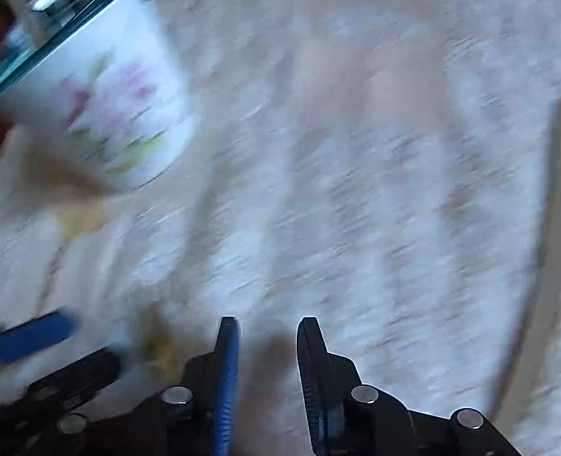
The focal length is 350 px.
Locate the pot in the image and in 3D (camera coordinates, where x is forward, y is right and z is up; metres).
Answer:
(104, 101), at (0.131, -0.076, 0.056)

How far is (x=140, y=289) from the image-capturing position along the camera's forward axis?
14.3 centimetres

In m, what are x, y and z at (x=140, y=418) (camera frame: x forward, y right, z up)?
(0.067, -0.032, -0.043)

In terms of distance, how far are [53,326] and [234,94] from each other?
0.16 m

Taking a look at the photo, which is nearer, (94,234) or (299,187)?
(299,187)

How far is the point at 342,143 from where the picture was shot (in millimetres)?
152

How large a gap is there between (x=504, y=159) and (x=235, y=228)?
0.393 ft

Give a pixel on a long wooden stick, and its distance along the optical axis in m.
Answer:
(555, 235), 0.105 m

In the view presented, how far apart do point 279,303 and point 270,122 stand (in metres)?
0.10

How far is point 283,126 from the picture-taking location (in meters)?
0.17

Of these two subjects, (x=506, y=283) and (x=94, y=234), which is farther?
(x=94, y=234)

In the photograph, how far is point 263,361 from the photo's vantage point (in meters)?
0.12

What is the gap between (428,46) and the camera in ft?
0.55

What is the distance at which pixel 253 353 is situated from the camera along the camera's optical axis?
118mm

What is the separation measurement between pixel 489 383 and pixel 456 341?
2.0 cm

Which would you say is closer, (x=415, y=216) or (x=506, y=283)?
(x=506, y=283)

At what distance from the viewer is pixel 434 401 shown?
9.3 cm

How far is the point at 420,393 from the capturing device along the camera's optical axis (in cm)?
9.5

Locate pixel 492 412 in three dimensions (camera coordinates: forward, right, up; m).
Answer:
(0.086, 0.070, -0.059)
